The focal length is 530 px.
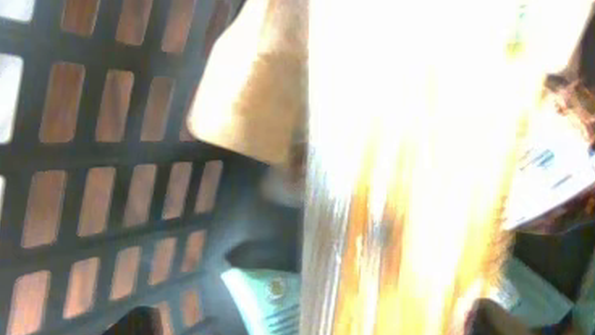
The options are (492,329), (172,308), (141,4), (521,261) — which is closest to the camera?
(492,329)

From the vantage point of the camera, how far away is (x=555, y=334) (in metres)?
0.201

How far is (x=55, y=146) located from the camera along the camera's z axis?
16.3 cm

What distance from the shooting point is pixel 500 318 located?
0.092 meters

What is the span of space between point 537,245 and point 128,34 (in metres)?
0.166

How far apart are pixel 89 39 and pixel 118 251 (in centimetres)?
8.3

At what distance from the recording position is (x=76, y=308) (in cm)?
19.2

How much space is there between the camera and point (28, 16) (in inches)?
5.55

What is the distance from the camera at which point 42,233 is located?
0.169 metres

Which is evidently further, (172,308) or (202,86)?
(172,308)

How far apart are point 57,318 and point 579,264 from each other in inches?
7.50

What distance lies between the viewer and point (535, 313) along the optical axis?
194 millimetres

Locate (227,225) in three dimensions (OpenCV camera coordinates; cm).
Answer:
(-3.4, 2.8, 25.2)

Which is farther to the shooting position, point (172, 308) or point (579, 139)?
point (172, 308)

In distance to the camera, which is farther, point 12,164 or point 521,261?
point 521,261

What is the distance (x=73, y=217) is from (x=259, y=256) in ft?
0.310

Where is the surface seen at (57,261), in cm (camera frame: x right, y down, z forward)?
(-8.2, 3.2, 17.8)

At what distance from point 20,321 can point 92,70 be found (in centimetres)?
8.6

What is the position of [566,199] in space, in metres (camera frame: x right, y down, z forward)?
(0.081, 0.010, 0.159)

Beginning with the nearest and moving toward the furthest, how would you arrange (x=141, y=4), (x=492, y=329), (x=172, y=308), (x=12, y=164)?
1. (x=492, y=329)
2. (x=12, y=164)
3. (x=141, y=4)
4. (x=172, y=308)

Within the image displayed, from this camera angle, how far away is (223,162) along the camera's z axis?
0.788ft

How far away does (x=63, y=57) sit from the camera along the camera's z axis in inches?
6.08

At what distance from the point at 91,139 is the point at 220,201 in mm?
85
